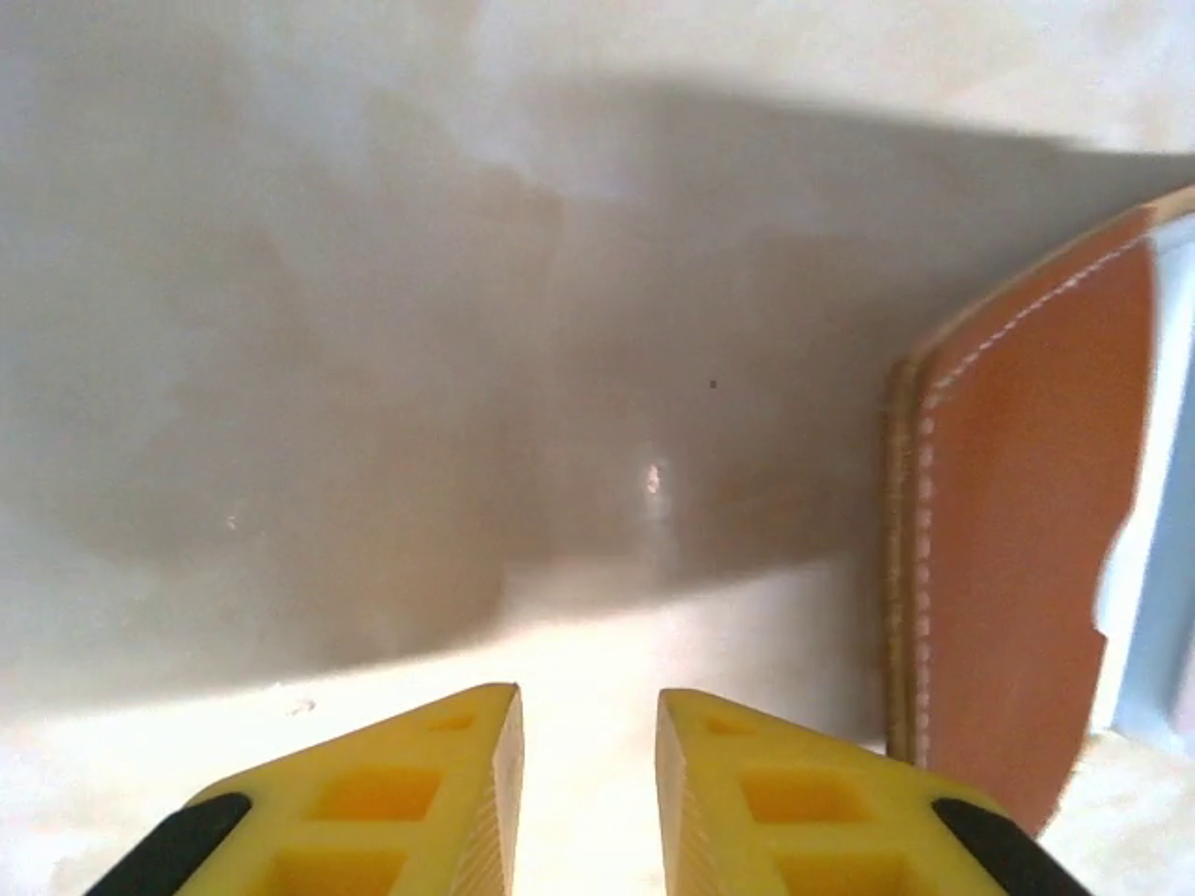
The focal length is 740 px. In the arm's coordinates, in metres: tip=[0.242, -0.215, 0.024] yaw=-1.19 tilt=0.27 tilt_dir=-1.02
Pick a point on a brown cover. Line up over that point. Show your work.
Brown cover: pixel (1018, 406)
Spot straight below the gripper: (563, 646)
Gap right in the image ≈ 0.058 m
Gap up in the image ≈ 0.037 m
Image right, in the arm's axes = (cos(yaw), sin(yaw)) = (cos(-1.19), sin(-1.19)) = (0.372, -0.928)
Image up, in the arm's axes = (-sin(yaw), cos(yaw)) = (0.928, 0.372)
Move = gap right * image right + gap up * image up = 0.058 * (0.372, -0.928) + 0.037 * (0.928, 0.372) = (0.056, -0.040) m
Goal = tip + move = (0.242, -0.215) + (0.056, -0.040) = (0.298, -0.255) m
Distance to move = sqrt(0.056^2 + (-0.040)^2) = 0.069 m
Lined up to begin with (within 0.02 m)? 0.069 >= 0.02, so no
